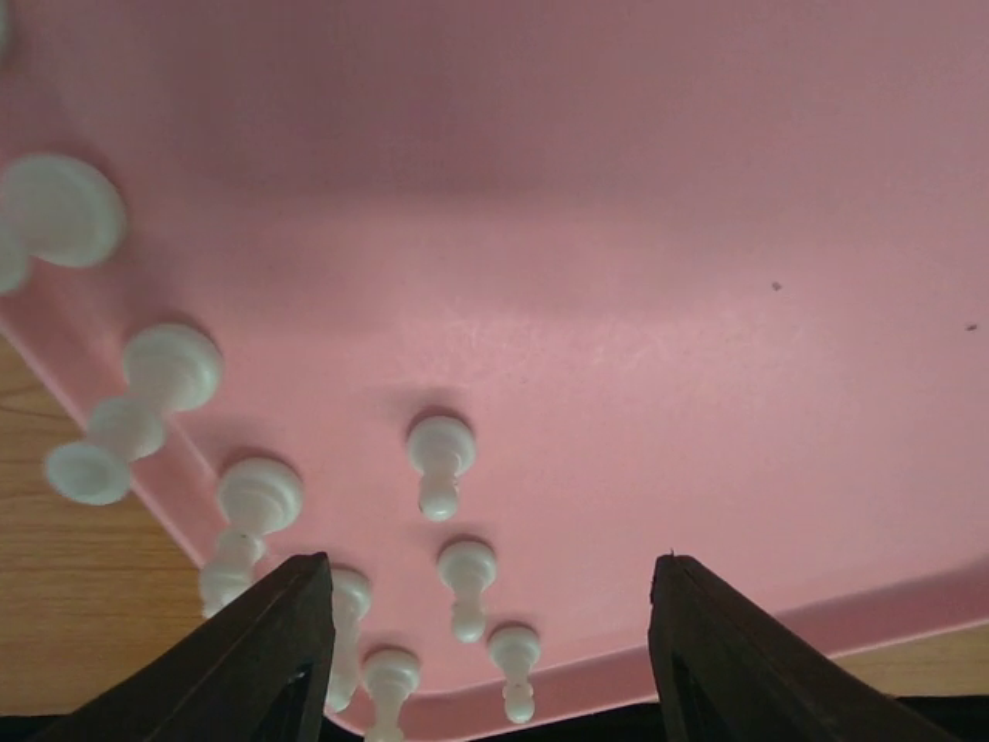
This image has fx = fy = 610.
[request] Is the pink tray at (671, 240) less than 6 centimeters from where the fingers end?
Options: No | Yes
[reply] No
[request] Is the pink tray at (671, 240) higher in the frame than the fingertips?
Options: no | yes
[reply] yes
